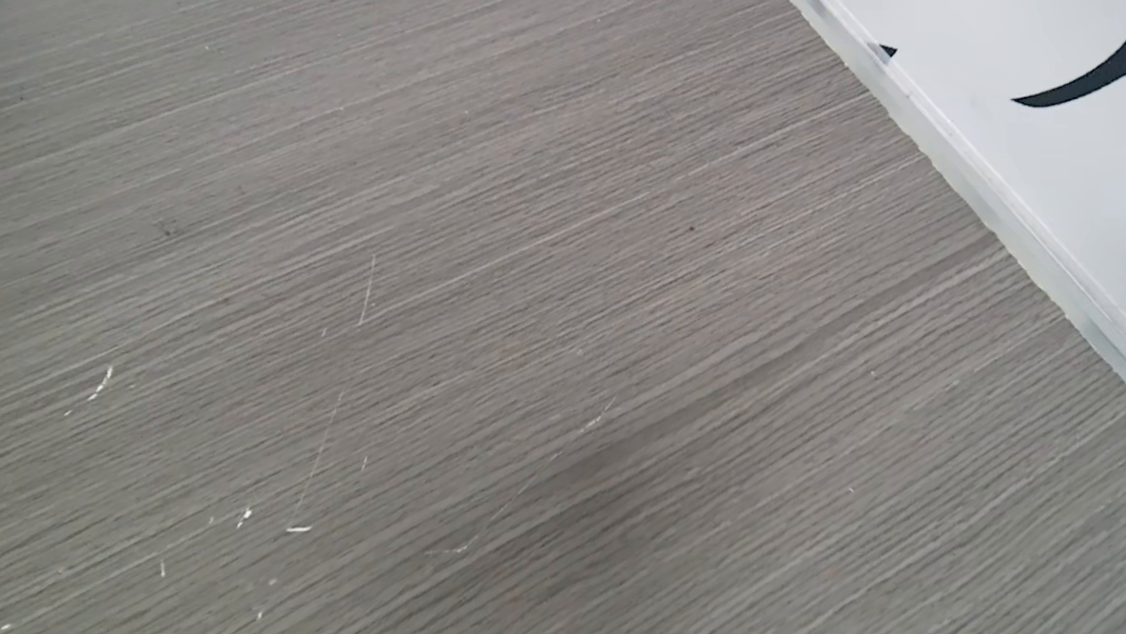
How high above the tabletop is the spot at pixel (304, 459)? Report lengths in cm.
0.0 cm
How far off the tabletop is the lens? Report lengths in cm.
21.0 cm
